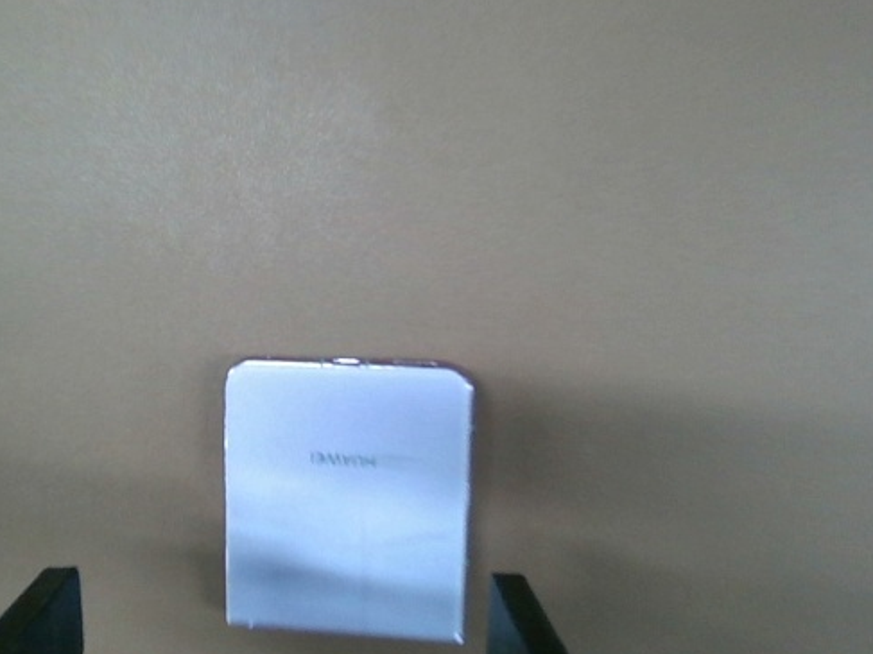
Question: Tell me if the phone at 346,450 is wider than 0.055 metres. (Y/N)
Answer: Y

